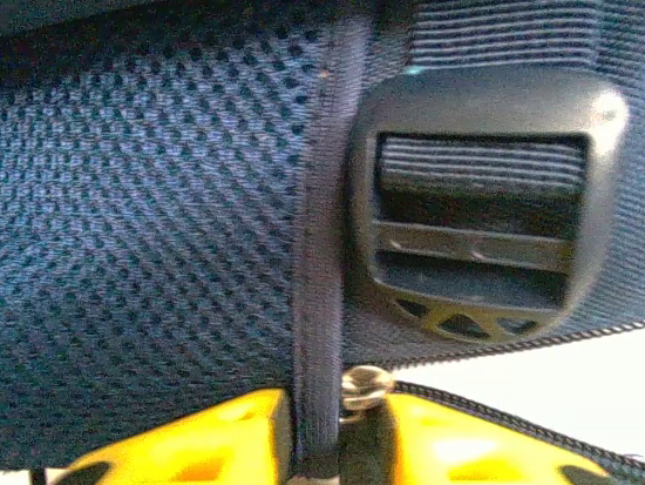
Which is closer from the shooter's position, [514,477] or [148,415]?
[514,477]

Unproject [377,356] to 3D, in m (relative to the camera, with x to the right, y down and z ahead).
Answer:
(0.012, 0.025, 0.100)

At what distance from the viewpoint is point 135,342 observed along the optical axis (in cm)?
9.9

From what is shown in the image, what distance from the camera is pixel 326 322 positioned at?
0.092m

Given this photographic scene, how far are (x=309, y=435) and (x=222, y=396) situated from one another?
0.068ft

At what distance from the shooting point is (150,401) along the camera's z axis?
100mm

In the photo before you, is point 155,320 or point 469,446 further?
point 155,320

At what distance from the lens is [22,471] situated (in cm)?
11.7

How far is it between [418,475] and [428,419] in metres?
0.015

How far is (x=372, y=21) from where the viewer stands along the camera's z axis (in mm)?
83

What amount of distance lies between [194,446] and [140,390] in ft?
0.112

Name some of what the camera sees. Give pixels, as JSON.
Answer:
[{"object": "black strap buckle", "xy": [482, 197]}]

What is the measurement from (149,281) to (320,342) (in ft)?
0.125

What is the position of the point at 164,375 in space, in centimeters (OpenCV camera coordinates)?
(-3.4, 2.8, 9.8)

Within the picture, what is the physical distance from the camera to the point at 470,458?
71mm

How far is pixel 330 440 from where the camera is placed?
94mm

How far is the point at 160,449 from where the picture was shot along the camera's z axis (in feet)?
0.227

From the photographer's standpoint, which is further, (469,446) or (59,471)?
(59,471)
